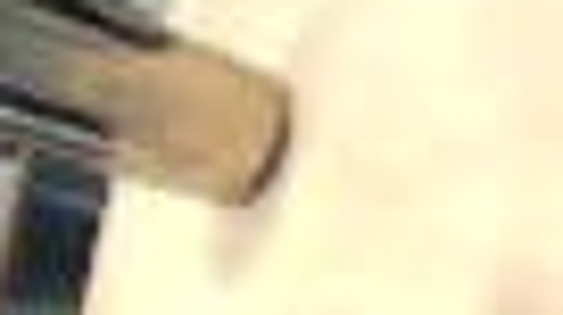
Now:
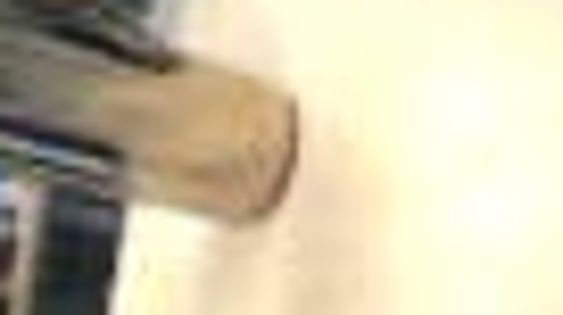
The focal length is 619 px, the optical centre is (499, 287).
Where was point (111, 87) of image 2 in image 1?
[105, 63]
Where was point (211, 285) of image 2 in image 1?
[196, 264]
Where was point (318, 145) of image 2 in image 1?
[309, 130]
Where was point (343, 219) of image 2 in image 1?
[330, 204]
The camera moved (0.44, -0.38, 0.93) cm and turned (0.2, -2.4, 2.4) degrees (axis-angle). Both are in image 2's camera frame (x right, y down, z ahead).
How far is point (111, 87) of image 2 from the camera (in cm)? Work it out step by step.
Match in image 1: (105, 63)
Lens distortion: too large to triangulate
Depth by eye ≈ 29.8 cm
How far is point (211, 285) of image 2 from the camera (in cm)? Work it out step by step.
Match in image 1: (196, 264)
Lens distortion: too large to triangulate
Depth by eye ≈ 44.4 cm
